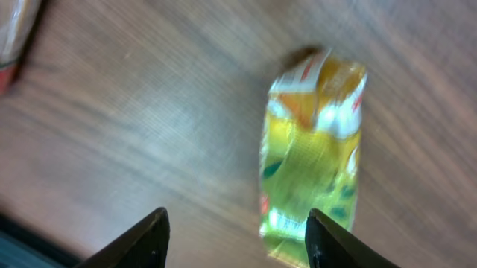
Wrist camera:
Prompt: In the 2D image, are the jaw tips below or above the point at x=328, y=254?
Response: above

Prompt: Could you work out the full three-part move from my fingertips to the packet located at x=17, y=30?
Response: 5.4 in left, 2.7 in up, 3.6 in forward

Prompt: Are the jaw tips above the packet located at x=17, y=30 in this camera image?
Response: no

